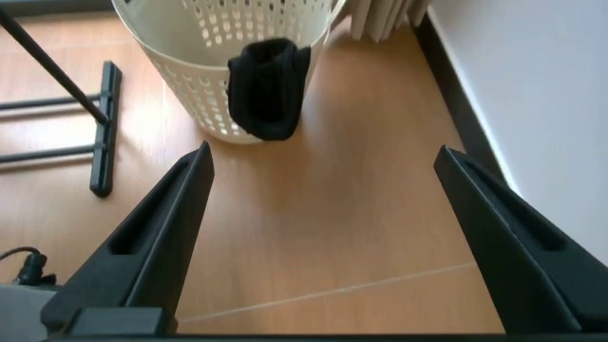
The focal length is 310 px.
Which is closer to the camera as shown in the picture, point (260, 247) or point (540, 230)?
point (540, 230)

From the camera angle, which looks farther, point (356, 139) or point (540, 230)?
point (356, 139)

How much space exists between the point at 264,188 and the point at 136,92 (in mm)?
445

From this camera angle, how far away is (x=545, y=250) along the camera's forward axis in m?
0.133

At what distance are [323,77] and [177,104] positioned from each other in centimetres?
42.1

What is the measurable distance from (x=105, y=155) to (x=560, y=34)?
41.41 inches

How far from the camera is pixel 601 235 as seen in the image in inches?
25.03

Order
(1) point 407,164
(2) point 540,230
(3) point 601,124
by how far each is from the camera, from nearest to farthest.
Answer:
(2) point 540,230
(3) point 601,124
(1) point 407,164

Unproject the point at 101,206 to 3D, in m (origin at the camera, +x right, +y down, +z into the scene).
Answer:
(-0.479, 0.082, 0.725)

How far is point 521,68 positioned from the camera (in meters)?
0.714

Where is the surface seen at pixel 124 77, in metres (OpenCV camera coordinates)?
(-0.491, -0.263, 0.843)

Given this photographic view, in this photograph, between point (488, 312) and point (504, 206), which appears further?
point (488, 312)

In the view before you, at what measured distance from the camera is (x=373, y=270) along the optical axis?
28.53 inches

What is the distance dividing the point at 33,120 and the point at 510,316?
103.4 cm

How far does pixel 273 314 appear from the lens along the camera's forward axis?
0.677m

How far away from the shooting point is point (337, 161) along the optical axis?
32.03 inches

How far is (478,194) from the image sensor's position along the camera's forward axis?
160 millimetres

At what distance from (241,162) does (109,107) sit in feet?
1.248

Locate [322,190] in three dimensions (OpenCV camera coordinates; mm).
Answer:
(53, 47, 783)

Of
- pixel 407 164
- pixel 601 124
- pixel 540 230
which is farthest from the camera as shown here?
pixel 407 164

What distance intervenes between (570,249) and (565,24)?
71.4 cm

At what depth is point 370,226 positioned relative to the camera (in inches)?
29.93

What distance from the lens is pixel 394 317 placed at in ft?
2.272
